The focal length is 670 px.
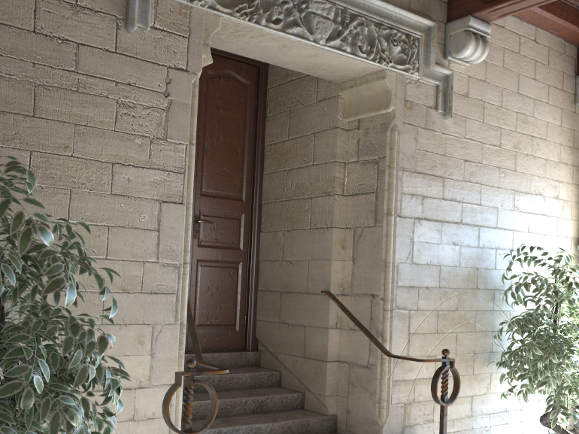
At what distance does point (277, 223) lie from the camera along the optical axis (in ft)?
14.8

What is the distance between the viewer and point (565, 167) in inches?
195

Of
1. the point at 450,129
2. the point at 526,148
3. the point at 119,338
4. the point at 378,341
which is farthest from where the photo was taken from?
the point at 526,148

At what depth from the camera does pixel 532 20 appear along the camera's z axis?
464 centimetres

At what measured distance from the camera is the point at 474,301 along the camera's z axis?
4.25 meters

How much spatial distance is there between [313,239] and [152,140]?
1.56 m

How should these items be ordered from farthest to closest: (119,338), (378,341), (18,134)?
(378,341) > (119,338) > (18,134)

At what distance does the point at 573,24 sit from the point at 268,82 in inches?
84.6

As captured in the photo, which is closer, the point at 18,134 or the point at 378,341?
the point at 18,134

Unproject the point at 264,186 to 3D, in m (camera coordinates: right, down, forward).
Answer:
(-0.18, -0.21, 4.69)

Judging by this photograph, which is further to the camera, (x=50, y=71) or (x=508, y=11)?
(x=508, y=11)

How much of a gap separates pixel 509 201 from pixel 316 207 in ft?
4.41

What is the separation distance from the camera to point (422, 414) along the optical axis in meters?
3.91

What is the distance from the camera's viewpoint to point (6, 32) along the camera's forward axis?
2.58 meters

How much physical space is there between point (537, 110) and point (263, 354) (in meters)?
2.56

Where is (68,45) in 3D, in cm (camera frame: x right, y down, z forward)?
(-90, -69, 272)

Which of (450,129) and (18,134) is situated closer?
(18,134)

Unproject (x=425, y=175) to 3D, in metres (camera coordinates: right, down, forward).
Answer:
(0.81, -0.25, 4.01)

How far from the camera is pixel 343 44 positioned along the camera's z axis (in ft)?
11.8

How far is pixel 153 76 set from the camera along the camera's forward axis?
2.95 metres

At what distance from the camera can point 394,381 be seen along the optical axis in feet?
12.4

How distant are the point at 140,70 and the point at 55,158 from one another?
1.81 feet

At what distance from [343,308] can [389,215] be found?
599 mm
